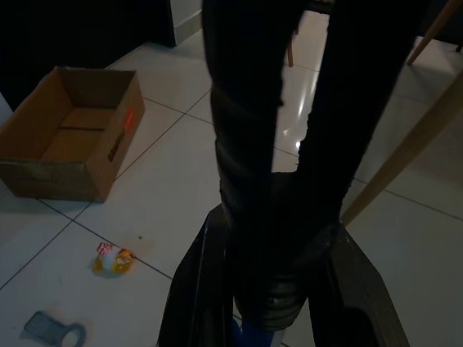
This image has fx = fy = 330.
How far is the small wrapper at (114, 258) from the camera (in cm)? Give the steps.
Physical size ≈ 8.7 cm
Opposite edges: (98, 256), (132, 262)
Size in pixels = √((132 − 98)² + (262 − 256)²) = 35 px
Distance = focal length × physical size ÷ size in pixels = 330 × 8.7 ÷ 35 = 82.0 cm
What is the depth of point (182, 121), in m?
1.260
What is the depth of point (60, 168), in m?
0.890
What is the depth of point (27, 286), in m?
0.834
